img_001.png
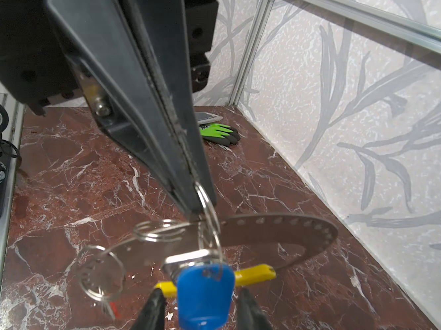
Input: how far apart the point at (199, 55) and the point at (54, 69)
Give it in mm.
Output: 74
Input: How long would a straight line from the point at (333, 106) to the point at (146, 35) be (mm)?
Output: 669
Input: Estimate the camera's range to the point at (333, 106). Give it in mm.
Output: 647
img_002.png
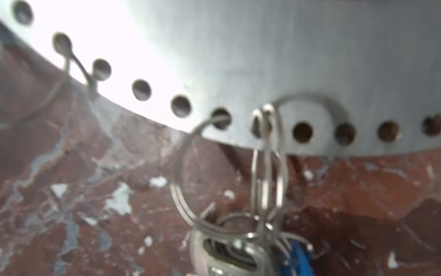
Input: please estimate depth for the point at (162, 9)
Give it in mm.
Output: 67
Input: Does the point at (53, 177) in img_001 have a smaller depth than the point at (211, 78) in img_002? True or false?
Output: False.
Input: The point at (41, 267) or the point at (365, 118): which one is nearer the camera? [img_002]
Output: point at (365, 118)
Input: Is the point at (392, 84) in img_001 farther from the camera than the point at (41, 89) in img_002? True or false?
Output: True.
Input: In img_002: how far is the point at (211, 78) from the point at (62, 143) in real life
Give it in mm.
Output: 39
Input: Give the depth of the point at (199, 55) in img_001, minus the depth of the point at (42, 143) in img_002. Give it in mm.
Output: 48
